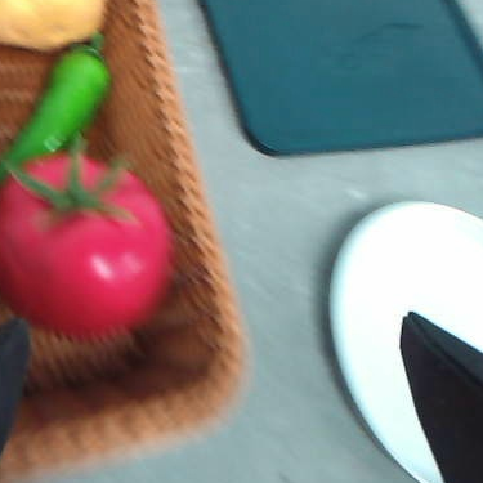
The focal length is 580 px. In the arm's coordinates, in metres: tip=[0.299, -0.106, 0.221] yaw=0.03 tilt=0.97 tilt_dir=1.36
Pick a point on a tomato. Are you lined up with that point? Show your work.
Tomato: at (81, 250)
Going straight down, the gripper lands at: (111, 441)
Error right in the picture: about -0.023 m
Error up in the picture: about 0.067 m
Picture right, in the arm's axes = (cos(yaw), sin(yaw)) = (cos(0.03), sin(0.03)) = (1.000, 0.030)
Picture up, in the arm's axes = (-sin(yaw), cos(yaw)) = (-0.030, 1.000)
Move = error right * picture right + error up * picture up = -0.023 * (1.000, 0.030) + 0.067 * (-0.030, 1.000) = (-0.025, 0.066) m
Target = tip + move = (0.299, -0.106) + (-0.025, 0.066) = (0.274, -0.040) m
Length of the move = sqrt((-0.025)^2 + 0.066^2) = 0.071 m
Lined up (within 0.02 m)? 0.071 >= 0.02, so no
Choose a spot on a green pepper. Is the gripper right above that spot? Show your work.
Green pepper: at (54, 120)
Going straight down, the gripper lands at: (111, 441)
Error right in the picture: about -0.043 m
Error up in the picture: about 0.156 m
Picture right, in the arm's axes = (cos(yaw), sin(yaw)) = (cos(0.03), sin(0.03)) = (1.000, 0.030)
Picture up, in the arm's axes = (-sin(yaw), cos(yaw)) = (-0.030, 1.000)
Move = error right * picture right + error up * picture up = -0.043 * (1.000, 0.030) + 0.156 * (-0.030, 1.000) = (-0.048, 0.155) m
Target = tip + move = (0.299, -0.106) + (-0.048, 0.155) = (0.251, 0.049) m
Length of the move = sqrt((-0.048)^2 + 0.155^2) = 0.162 m
Lined up (within 0.02 m)? 0.162 >= 0.02, so no
